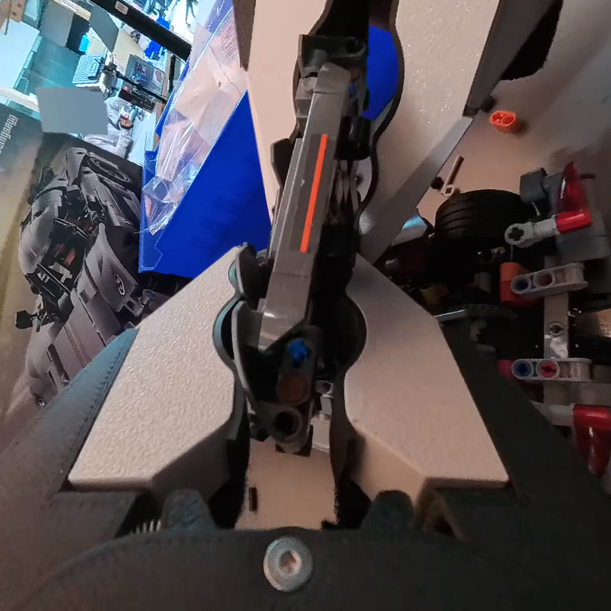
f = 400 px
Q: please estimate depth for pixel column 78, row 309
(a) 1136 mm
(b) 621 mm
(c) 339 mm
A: c
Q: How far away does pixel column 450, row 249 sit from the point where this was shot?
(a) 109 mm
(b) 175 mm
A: b
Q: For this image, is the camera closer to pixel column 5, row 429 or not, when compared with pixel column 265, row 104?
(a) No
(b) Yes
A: a
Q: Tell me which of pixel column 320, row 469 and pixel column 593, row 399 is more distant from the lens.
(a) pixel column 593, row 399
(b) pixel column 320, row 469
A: b
